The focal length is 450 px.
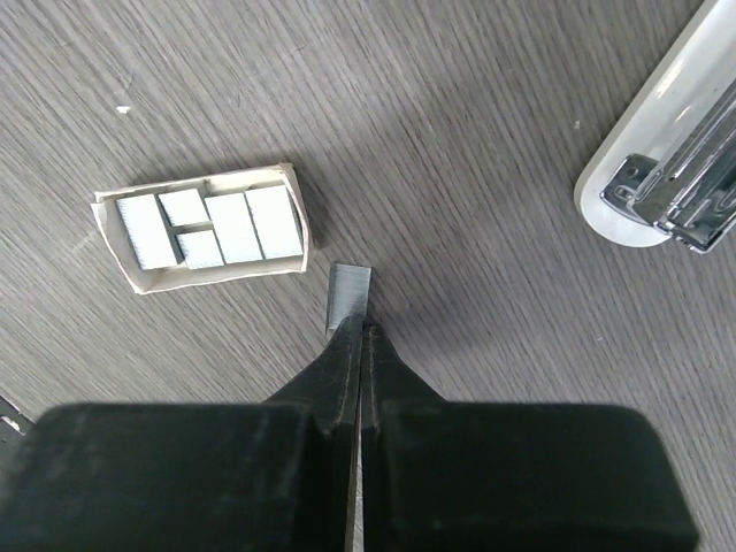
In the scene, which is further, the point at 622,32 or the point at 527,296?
the point at 527,296

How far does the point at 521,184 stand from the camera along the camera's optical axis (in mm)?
125

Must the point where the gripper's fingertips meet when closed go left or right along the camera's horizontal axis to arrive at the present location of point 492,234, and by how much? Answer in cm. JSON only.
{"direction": "right", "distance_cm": 3.9}

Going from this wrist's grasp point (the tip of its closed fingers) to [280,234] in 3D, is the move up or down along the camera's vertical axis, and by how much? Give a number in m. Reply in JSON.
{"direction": "up", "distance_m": 0.030}

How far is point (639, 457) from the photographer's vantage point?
0.103ft

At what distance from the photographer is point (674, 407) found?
15.7 centimetres

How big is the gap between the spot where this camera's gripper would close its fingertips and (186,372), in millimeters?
70

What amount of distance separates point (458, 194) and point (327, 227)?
0.040m

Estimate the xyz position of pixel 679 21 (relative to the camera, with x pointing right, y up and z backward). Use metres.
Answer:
(0.072, 0.059, -0.104)

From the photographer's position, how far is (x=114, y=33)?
0.115 meters

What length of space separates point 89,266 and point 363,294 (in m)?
0.093

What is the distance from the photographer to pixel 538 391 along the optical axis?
15.8 centimetres

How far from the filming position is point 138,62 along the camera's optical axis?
118 millimetres

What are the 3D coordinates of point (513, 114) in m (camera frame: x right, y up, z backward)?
(0.037, 0.042, -0.117)

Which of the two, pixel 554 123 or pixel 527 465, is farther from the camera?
pixel 554 123

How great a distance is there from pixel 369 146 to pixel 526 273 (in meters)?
0.061

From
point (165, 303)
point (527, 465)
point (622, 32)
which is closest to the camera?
point (527, 465)

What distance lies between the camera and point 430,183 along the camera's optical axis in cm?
12.7

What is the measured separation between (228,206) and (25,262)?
0.081 meters

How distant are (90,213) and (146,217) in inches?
1.01

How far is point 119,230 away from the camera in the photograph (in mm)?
131

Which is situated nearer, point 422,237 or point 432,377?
point 422,237

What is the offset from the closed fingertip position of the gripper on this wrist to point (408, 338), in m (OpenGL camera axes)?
(0.016, -0.003, -0.003)

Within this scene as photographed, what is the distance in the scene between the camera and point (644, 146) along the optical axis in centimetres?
10.8

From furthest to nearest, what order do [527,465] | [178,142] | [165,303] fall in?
[165,303] > [178,142] > [527,465]

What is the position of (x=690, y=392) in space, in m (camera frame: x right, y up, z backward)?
(0.110, -0.040, -0.153)
